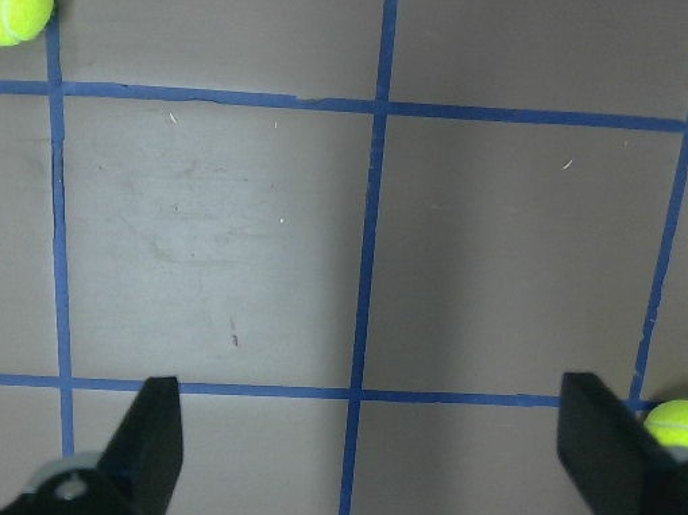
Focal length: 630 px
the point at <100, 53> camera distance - 0.442 m
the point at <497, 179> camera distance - 0.489 m
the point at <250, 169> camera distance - 0.473 m
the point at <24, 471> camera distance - 0.534 m
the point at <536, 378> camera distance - 0.541 m
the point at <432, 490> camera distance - 0.566 m
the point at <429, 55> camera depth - 0.458 m
